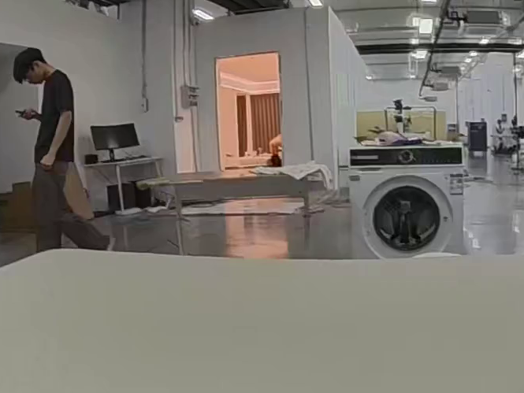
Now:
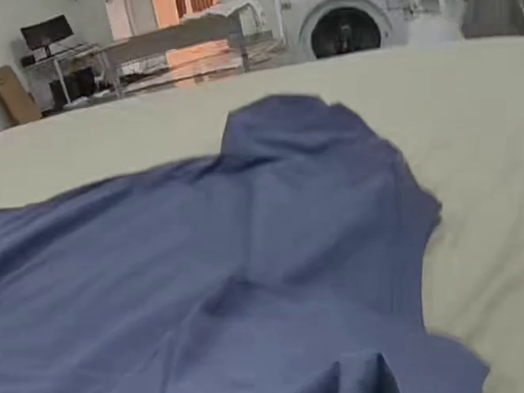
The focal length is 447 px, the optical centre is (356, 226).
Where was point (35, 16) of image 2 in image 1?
[106, 117]
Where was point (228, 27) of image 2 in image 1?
[294, 187]
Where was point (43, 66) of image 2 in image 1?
[105, 168]
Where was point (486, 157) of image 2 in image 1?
out of view
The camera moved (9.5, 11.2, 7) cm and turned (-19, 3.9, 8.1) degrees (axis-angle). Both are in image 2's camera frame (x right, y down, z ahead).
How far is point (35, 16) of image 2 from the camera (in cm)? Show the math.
In image 1: (106, 117)
Lens distortion: too large to triangulate
Estimated depth ~ 482.8 cm
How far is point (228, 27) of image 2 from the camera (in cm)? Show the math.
In image 1: (294, 187)
Lens distortion: too large to triangulate
Estimated depth ~ 197.7 cm
